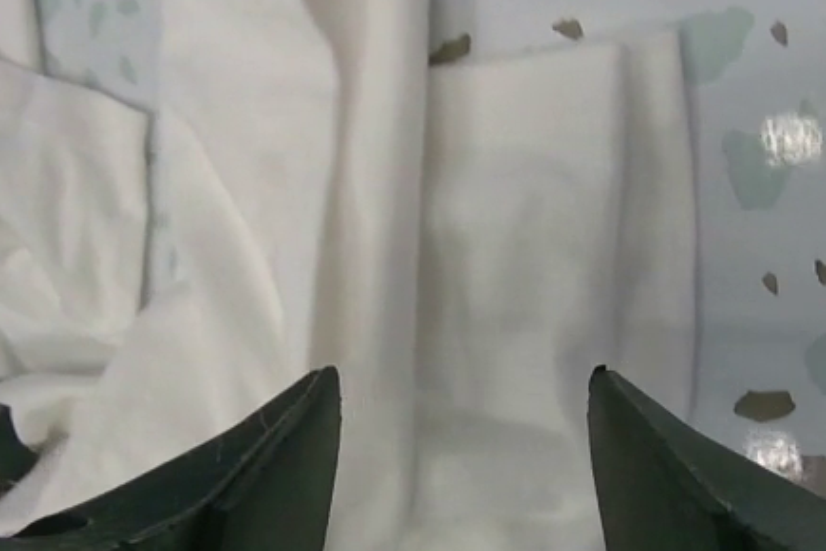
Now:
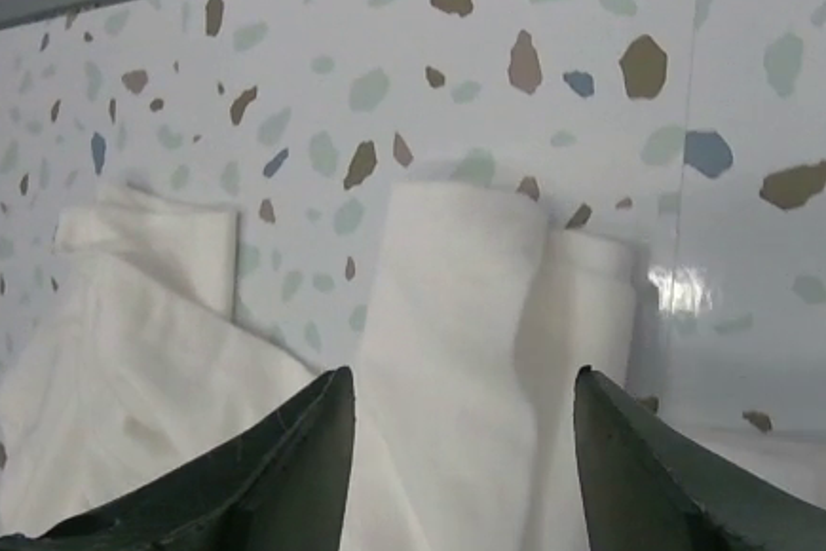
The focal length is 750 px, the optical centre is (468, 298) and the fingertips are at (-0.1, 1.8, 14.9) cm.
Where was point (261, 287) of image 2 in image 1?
[66, 31]
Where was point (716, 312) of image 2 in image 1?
out of view
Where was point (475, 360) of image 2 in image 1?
[270, 16]
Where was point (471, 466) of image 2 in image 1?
[279, 133]
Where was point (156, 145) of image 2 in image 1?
out of view
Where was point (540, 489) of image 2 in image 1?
[345, 134]
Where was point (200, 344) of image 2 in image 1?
[5, 98]
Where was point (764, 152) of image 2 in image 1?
out of view
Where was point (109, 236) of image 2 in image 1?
out of view
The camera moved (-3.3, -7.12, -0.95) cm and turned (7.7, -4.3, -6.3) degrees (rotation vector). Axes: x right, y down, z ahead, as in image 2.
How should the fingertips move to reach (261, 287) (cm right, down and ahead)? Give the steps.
Match in image 1: (66, 31)
Lens distortion: small
Without the rotation = (66, 31) rotated by (-7.7, 4.3, 6.3) degrees = (174, 111)
Disparity in y = 111 - 287 = -176 px
Pixels from centre = 111 - 298 = -187 px
Depth = (focal length * move down - pixels from centre * move ahead) / disparity = (750 * (-7.12) - (-187) * (-0.95)) / (-176) = (-5340 - 177.65) / (-176) = -5517.65 / (-176) = 31.4 cm
Right of the camera = (x - centre x) * depth / focal length = (261 - 468) * 31.4 / 750 = -8.7 cm
Down from the camera = (y - centre y) * depth / focal length = (287 - 298) * 31.4 / 750 = -0.5 cm
Offset = (right, down, depth) - fingertips = (-8.7, -0.5, 31.4) - (-0.1, 1.8, 14.9) = (-8.6, -2.3, 16.5) cm
Is that point where the fingertips would close? no
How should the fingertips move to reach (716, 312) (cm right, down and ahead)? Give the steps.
Match in image 1: out of view, so can't triangulate
Estimated depth ~ 20.7 cm
Right of the camera = (x - centre x) * depth / focal length = (716 - 468) * 20.7 / 750 = 6.8 cm
Down from the camera = (y - centre y) * depth / focal length = (312 - 298) * 20.7 / 750 = 0.4 cm
Offset = (right, down, depth) - fingertips = (6.8, 0.4, 20.7) - (-0.1, 1.8, 14.9) = (6.9, -1.4, 5.8) cm
Is that point where the fingertips would close? no
